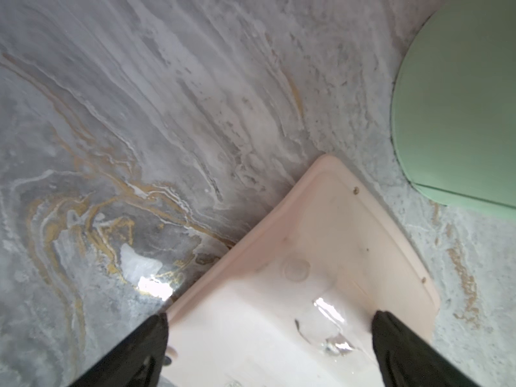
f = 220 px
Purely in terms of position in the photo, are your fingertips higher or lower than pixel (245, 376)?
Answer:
Higher.
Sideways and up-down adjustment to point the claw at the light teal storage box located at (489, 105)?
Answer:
Right 70 mm, then up 82 mm.
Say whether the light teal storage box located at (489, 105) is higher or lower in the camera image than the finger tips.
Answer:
Higher.
